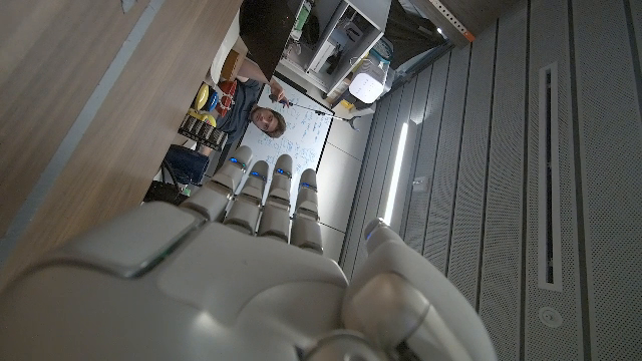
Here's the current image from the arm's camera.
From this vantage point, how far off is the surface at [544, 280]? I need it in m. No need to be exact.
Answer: 1.07 m
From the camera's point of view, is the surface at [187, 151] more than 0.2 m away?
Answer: yes
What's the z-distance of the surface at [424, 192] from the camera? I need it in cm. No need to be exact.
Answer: 186 cm
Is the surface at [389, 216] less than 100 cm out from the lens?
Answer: no
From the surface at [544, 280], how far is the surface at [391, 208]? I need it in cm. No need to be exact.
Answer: 103 cm
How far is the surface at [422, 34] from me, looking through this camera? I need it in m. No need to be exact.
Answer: 2.06 m
